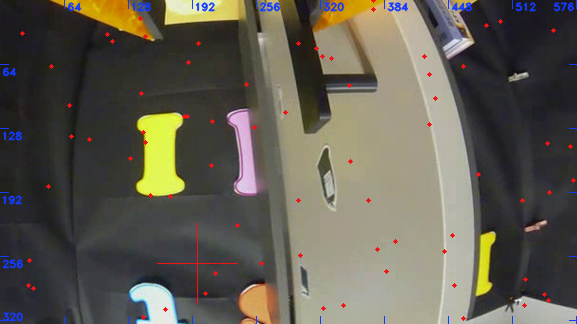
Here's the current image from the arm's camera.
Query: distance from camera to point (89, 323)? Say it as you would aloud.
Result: Eight hundred forty-four millimetres
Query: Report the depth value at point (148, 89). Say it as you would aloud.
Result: Nine hundred ninety-eight millimetres
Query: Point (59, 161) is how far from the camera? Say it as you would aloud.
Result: Eight hundred fifty-five millimetres
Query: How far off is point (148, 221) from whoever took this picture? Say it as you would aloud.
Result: Nine hundred forty-four millimetres
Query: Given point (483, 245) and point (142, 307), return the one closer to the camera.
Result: Point (142, 307)
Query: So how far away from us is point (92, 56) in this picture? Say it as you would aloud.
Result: Nine hundred eighty-one millimetres
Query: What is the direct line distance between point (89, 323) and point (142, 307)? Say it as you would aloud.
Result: Two hundred sixty-three millimetres
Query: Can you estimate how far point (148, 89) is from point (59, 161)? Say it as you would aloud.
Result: Four hundred thirty-nine millimetres
